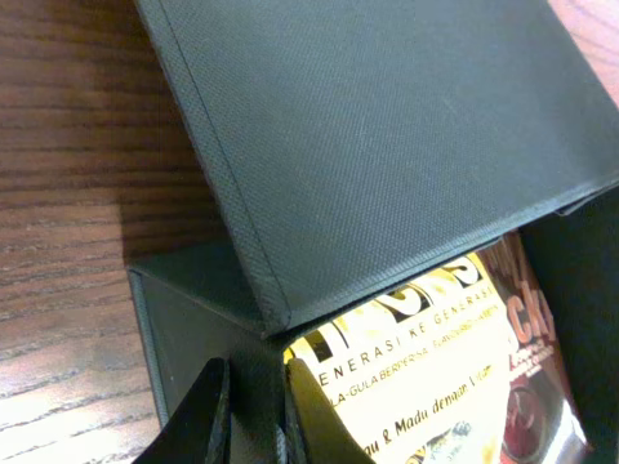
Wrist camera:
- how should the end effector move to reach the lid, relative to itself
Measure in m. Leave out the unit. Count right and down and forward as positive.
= 0.037, -0.052, 0.031
